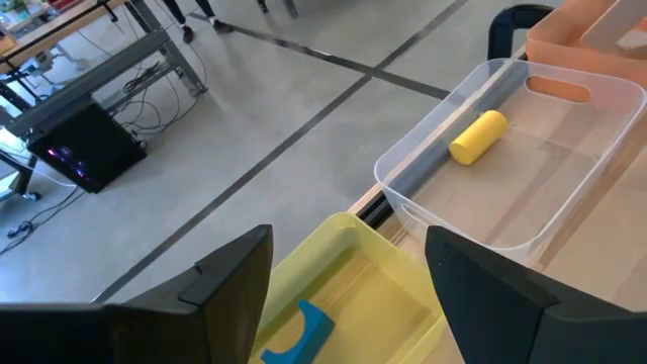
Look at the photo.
If I'm looking through this camera, how far away is the yellow cylinder near (476,137), in m? No need to be exact.
=> 0.3 m.
distance from camera to the yellow bin near (379,288), in m? No need to be exact.
=> 0.3 m.
From this vantage point, how far off is the spot at (397,104), in m? No need to be exact.
=> 1.9 m.
